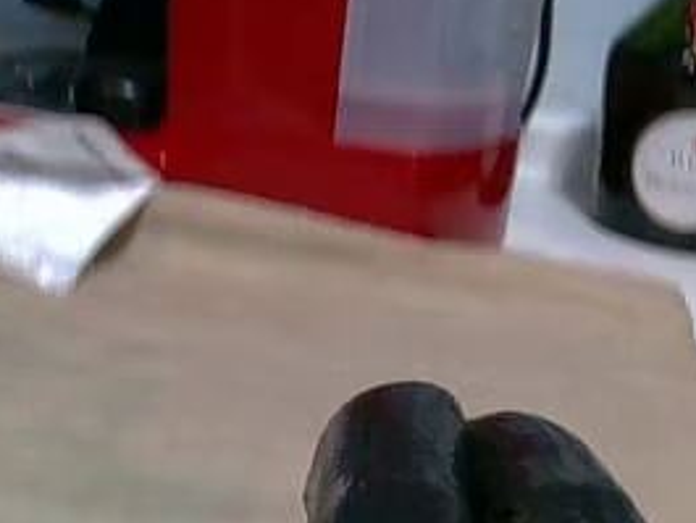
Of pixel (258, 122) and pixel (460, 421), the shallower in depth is pixel (460, 421).
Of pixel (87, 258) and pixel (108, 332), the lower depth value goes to pixel (108, 332).
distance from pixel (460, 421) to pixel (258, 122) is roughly 313 mm
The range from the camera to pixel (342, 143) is 397 mm.
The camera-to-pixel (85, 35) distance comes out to 601 mm.
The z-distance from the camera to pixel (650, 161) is 486 mm.
